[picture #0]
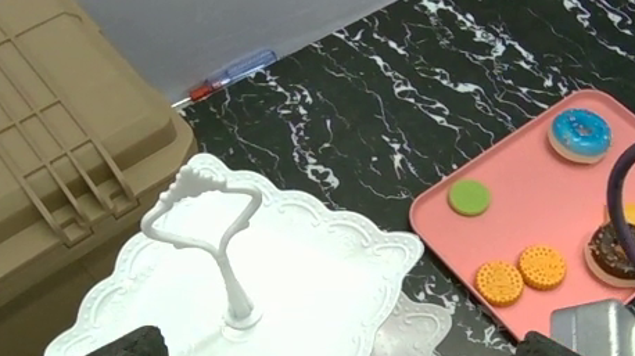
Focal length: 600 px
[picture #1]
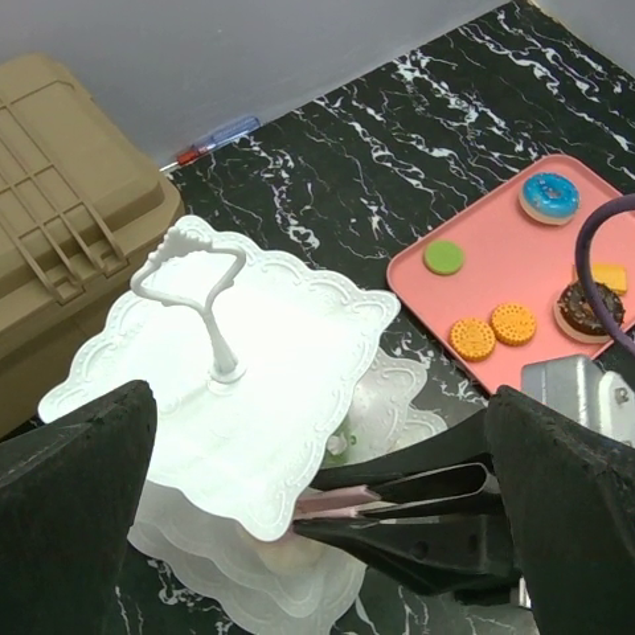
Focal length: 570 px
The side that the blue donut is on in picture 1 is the right.
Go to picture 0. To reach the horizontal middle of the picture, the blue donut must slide left.
